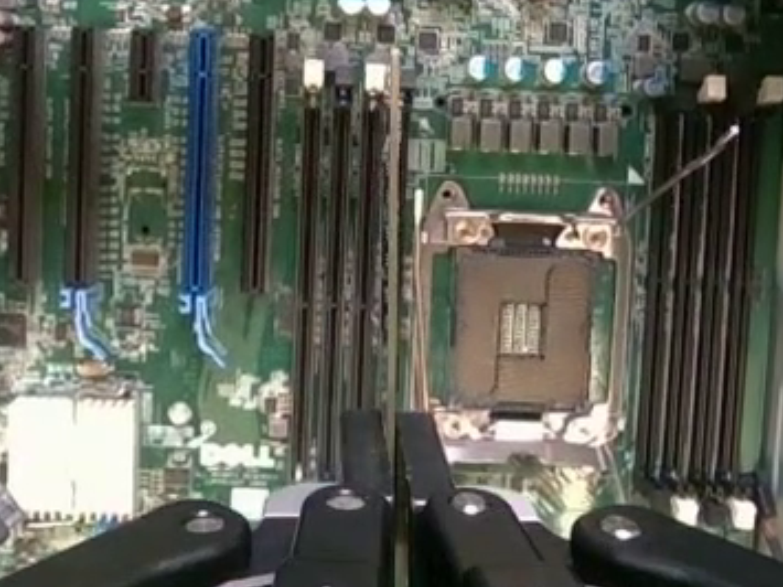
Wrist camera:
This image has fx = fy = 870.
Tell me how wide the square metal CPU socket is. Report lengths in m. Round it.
0.05
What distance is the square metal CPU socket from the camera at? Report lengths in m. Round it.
0.31
